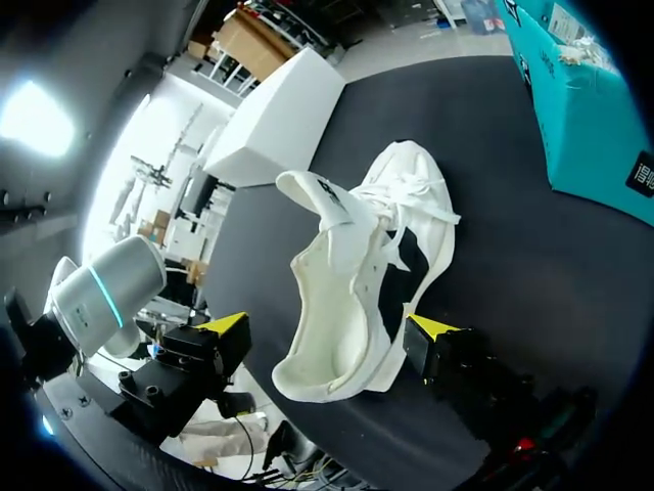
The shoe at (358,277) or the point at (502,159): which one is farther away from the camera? That's the point at (502,159).
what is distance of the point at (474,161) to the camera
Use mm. About 202 mm from the camera.
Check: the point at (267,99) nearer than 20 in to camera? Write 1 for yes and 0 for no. 1
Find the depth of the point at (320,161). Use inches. 15.8 in.
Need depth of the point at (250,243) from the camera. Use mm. The camera is 488 mm from the point at (250,243).
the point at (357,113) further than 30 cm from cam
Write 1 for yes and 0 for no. 1
